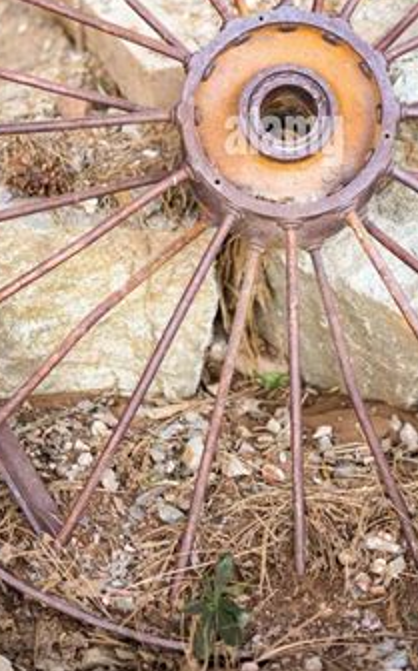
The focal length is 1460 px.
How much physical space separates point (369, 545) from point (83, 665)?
0.71m

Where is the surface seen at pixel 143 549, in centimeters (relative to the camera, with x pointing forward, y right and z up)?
(357, -16, -51)

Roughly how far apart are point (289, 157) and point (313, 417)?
0.79 meters

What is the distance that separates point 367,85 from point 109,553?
4.20 ft

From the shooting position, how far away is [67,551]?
3.54m

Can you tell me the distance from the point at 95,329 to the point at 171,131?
0.58 m

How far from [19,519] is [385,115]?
1314 millimetres

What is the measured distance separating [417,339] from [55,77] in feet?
4.70

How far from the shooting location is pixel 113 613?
343 centimetres

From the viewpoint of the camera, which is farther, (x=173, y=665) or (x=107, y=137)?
(x=107, y=137)

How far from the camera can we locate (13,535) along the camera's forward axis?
3588mm

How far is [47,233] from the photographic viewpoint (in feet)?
12.5

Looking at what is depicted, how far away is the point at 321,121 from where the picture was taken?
3.40m

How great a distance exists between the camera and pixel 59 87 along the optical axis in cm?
345

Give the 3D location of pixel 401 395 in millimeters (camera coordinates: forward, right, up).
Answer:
(3794, 497, -155)

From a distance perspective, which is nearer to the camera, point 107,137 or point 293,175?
point 293,175

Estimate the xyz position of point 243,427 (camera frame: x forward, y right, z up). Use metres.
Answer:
(3.86, 0.09, -0.24)

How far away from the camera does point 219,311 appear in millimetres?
3982

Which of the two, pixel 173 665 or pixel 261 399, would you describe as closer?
pixel 173 665

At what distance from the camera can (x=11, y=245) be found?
12.5 feet

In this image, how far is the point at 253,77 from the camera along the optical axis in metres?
3.43
